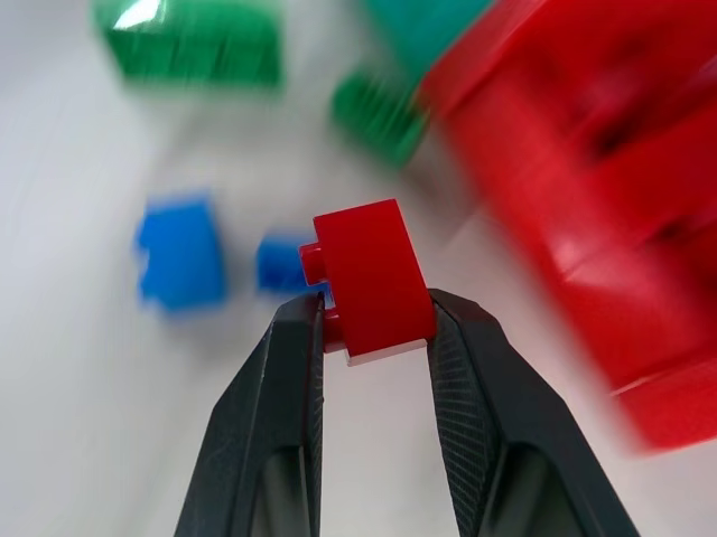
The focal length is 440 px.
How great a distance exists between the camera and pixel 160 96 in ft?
0.578

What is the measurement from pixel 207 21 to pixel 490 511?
0.163m

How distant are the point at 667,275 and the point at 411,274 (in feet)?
0.243

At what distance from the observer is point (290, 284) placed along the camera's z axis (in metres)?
0.142

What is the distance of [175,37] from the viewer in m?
0.151

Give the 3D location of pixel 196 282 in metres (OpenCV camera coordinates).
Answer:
(-0.047, 0.005, 0.134)

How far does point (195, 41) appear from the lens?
6.04 inches

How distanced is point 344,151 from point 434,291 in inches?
3.61

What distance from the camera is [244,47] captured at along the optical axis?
15.6cm

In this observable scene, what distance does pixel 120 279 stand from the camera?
0.148 metres

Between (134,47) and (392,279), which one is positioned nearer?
(392,279)

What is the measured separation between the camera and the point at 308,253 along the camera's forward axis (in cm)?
9.6

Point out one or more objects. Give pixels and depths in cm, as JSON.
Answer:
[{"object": "red block", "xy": [372, 283], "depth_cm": 9.1}]

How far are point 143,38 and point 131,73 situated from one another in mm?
17

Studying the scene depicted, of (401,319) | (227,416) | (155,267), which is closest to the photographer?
(227,416)

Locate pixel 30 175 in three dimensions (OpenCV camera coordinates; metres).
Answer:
(-0.120, -0.034, 0.163)

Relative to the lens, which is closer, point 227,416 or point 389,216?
point 227,416

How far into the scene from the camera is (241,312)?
14.4 cm
